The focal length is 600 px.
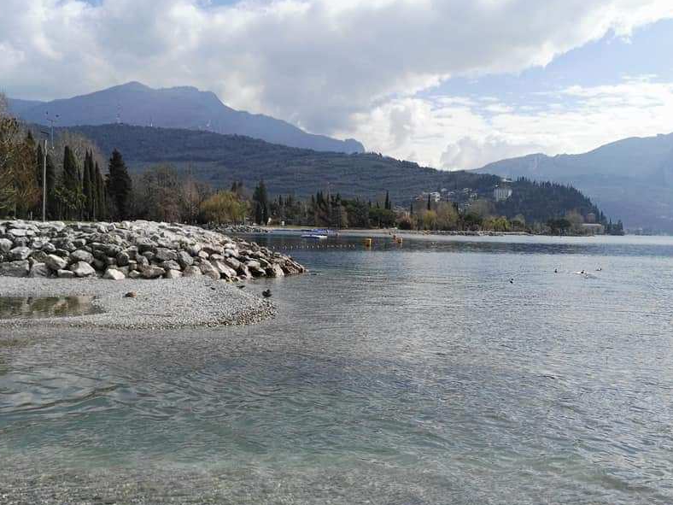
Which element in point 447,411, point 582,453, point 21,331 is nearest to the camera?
point 582,453

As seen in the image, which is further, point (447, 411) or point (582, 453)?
point (447, 411)

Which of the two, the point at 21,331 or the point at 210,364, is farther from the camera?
the point at 21,331

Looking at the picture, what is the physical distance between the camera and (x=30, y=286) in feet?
82.8

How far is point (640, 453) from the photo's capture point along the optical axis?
875cm

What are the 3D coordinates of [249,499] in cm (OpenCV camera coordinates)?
(-101, 288, 692)

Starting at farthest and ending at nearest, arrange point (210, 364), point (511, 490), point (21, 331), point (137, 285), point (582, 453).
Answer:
point (137, 285) > point (21, 331) > point (210, 364) > point (582, 453) > point (511, 490)

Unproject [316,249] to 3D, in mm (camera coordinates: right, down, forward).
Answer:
(-2520, -288, 74989)

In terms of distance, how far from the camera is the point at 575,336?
62.6 feet

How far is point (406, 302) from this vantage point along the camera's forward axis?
88.6 feet

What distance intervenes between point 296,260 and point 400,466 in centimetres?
4737

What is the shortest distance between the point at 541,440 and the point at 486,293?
23308mm

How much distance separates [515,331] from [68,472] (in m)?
15.4

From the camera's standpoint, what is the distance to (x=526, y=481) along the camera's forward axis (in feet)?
25.2

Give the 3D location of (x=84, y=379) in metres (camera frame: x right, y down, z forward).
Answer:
(-4.94, 2.50, 11.68)

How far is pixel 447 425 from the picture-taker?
32.0 ft

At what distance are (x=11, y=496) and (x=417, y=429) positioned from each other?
5.71 m

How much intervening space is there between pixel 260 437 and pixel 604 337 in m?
13.8

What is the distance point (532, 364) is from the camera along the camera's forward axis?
47.9 ft

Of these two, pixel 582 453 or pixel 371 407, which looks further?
pixel 371 407

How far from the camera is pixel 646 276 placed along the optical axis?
48461 mm

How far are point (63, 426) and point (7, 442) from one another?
861 mm

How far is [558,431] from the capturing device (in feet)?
31.6
